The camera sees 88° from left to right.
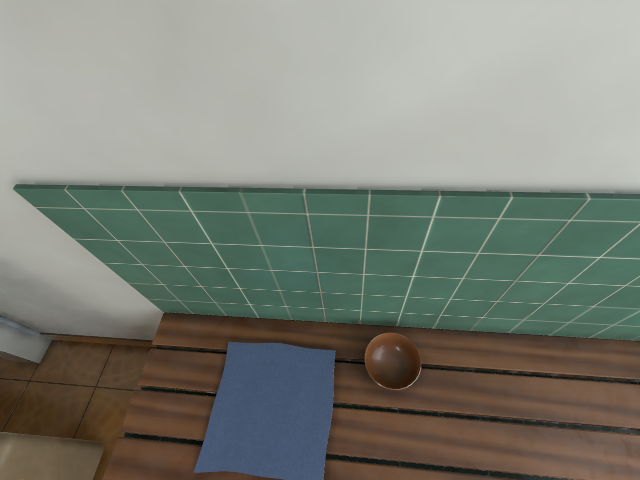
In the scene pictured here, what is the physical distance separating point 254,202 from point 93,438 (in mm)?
1301

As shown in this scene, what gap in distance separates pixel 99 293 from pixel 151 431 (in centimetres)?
41.5

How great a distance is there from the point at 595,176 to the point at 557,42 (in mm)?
219

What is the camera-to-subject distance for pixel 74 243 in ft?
2.396

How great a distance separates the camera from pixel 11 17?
0.340 meters

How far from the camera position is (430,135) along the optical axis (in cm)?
41.4

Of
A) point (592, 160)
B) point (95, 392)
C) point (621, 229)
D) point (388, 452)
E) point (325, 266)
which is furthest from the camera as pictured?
point (95, 392)

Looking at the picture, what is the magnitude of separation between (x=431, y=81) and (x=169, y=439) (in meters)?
0.978

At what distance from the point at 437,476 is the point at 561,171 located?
69.0 cm

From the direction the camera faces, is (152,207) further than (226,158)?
Yes

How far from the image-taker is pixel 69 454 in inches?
40.72

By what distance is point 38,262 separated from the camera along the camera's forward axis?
829 mm

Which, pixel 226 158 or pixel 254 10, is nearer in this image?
pixel 254 10

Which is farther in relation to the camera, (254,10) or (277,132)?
(277,132)

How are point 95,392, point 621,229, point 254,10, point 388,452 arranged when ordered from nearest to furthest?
point 254,10 → point 621,229 → point 388,452 → point 95,392

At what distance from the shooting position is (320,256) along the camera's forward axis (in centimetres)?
65.5

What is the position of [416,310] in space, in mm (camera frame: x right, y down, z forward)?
(242, 176, 832)

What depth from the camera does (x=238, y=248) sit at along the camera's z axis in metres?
0.658

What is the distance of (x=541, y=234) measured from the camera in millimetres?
535

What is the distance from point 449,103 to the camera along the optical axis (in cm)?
37.6

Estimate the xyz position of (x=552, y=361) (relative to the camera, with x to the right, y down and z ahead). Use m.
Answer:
(0.599, 0.313, 0.856)

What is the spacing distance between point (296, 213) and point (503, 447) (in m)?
0.726

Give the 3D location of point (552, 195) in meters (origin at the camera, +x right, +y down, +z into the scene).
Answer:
(0.328, -0.063, 0.469)
